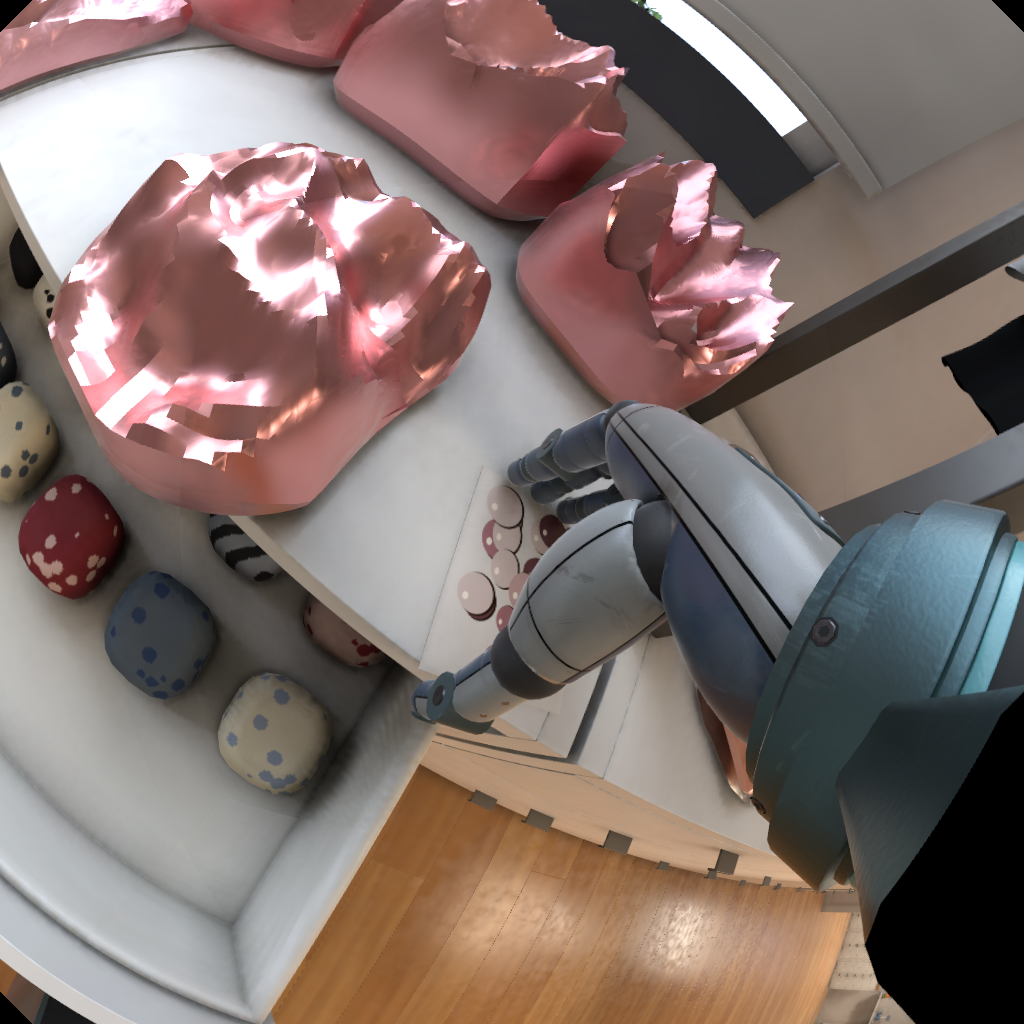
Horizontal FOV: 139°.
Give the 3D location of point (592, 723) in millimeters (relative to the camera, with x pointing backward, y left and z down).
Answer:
(-194, -41, 108)

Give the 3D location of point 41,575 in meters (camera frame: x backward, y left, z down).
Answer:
(-0.133, 0.273, 0.037)

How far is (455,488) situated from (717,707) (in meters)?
0.150

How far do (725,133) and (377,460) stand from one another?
0.496 metres

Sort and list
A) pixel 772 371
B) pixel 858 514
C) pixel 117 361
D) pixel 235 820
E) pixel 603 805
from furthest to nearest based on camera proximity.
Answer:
pixel 772 371
pixel 603 805
pixel 235 820
pixel 858 514
pixel 117 361

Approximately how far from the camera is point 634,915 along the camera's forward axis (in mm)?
904

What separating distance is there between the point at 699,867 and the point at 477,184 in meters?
1.348

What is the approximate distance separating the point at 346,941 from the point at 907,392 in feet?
4.466

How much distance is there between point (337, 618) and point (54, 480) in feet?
0.806

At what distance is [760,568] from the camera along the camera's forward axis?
57 millimetres

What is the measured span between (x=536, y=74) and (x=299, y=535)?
0.380m

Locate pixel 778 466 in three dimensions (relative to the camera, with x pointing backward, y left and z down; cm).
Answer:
(-54.7, -40.1, -6.8)

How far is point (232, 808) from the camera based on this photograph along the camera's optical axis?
190 millimetres

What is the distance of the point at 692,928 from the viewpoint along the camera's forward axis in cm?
101.3

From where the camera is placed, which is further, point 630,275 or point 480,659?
point 630,275

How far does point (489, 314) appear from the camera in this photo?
0.822ft

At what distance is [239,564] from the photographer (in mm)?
229

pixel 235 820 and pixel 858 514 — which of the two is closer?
pixel 858 514

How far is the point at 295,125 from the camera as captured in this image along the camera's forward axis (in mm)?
202

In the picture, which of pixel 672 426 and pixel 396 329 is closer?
pixel 672 426

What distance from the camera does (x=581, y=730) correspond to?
19.6 cm

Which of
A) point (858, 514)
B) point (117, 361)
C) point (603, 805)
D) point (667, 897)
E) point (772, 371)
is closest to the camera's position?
point (117, 361)

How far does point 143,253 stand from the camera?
0.090 m
